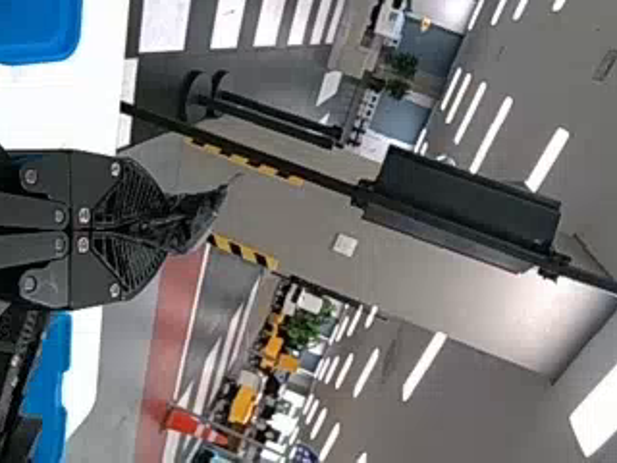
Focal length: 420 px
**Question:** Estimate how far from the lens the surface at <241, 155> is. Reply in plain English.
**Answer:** 1.67 m.

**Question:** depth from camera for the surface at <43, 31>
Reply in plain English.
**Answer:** Looks like 0.34 m.

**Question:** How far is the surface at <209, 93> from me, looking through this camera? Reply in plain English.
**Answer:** Its depth is about 2.49 m.

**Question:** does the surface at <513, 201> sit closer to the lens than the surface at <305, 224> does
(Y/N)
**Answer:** Y

